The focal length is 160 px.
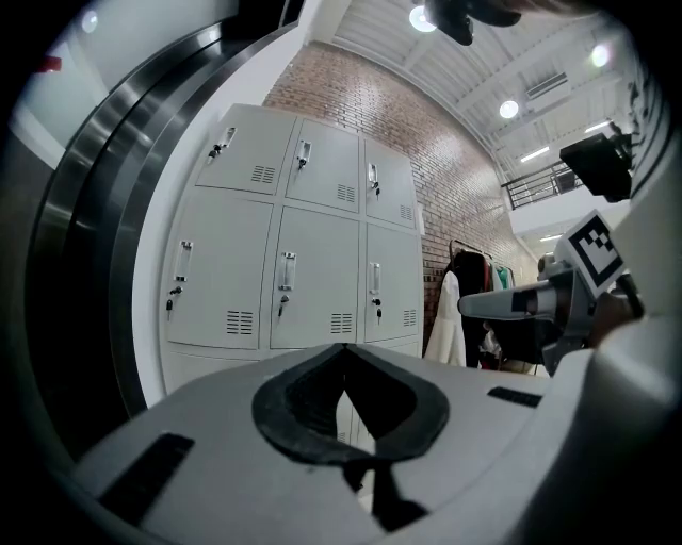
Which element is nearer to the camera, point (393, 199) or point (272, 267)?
point (272, 267)

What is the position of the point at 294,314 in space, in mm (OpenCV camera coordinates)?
(-130, 122, 425)

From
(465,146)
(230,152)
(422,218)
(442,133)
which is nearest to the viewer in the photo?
(230,152)

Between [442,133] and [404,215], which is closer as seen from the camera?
[404,215]

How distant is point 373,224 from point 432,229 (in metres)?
1.102

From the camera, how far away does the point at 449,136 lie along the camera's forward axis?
86.26 inches

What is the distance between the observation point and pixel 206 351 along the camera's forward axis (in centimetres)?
31.5

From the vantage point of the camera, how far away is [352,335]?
1.584 feet

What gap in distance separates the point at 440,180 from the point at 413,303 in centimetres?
184.4

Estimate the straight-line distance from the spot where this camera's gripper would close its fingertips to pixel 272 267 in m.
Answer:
0.371

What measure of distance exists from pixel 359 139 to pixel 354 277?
628 millimetres

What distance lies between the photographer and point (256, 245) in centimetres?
40.6

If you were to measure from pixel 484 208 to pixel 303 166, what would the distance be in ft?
10.836

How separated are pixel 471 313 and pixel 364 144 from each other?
2.595 feet

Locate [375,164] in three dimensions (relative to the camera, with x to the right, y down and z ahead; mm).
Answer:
(148, -468, 626)

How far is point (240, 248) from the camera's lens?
38.7 cm

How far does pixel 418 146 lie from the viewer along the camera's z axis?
1558mm

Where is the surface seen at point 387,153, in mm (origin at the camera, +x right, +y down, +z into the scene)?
(222, -573, 672)

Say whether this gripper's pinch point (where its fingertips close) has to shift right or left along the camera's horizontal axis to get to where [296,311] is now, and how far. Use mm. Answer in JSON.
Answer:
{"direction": "left", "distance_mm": 133}

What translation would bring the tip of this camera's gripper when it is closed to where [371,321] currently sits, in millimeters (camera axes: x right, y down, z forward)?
(90, 119, 406)

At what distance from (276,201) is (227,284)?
10.82 inches

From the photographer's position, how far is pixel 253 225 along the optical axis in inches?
16.04

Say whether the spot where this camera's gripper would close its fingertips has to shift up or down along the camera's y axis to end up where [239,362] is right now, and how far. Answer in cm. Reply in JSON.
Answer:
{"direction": "down", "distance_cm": 19.0}

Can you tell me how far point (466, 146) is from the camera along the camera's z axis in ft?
8.425

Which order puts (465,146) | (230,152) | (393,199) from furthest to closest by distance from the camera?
1. (465,146)
2. (393,199)
3. (230,152)

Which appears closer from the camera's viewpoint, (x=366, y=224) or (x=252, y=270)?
(x=252, y=270)

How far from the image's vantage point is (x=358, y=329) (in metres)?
0.494
